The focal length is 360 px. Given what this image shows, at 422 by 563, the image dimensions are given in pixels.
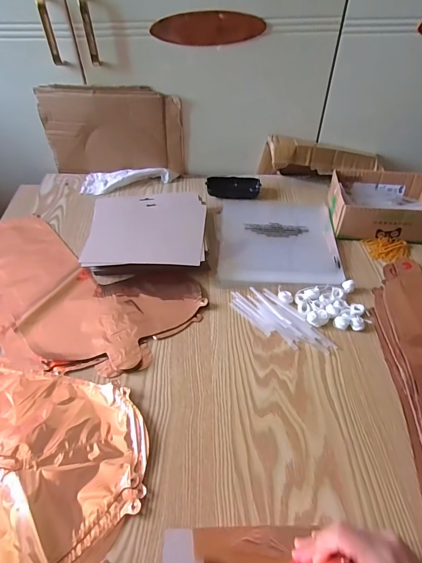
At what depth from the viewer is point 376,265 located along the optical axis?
61.4 cm

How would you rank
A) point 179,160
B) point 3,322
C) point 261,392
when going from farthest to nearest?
point 179,160
point 3,322
point 261,392

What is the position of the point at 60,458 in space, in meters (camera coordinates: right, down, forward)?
(-0.167, 0.197, 0.399)

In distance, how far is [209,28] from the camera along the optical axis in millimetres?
631

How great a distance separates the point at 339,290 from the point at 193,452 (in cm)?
32.5

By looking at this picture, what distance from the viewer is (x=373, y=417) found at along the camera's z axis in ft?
1.423

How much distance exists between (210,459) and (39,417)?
0.211 meters

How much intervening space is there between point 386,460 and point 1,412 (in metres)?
0.456

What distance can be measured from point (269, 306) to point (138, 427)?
24.8 centimetres

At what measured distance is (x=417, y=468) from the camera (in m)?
0.395

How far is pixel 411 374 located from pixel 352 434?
0.121m

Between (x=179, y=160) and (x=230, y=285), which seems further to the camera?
(x=179, y=160)

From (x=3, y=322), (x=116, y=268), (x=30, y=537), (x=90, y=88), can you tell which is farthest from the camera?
(x=90, y=88)

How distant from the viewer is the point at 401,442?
1.359 ft

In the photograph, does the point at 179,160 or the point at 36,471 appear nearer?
the point at 36,471

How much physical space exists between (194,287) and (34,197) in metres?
0.424

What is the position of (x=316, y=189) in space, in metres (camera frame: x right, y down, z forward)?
(0.231, -0.203, 0.787)

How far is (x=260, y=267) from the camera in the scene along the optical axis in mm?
608

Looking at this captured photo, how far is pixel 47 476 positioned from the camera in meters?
0.386

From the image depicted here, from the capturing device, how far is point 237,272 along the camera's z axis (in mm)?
599

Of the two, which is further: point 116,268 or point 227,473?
point 116,268

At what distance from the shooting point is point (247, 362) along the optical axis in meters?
0.486

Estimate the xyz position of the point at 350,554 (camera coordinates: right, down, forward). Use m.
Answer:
(0.108, 0.212, 0.278)
